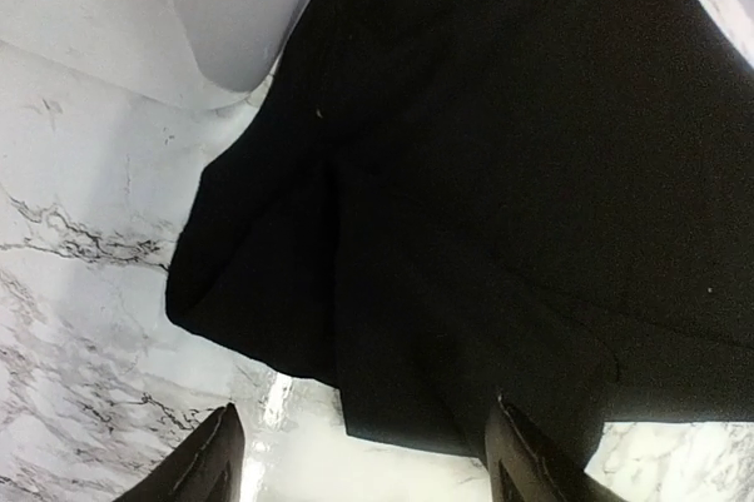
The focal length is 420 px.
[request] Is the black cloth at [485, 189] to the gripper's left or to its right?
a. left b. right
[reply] b
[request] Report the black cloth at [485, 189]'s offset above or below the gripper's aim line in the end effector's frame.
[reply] up: 0.6 centimetres
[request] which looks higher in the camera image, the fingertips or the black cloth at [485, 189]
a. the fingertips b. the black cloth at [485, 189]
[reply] b
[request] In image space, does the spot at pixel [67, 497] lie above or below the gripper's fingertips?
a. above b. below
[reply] b
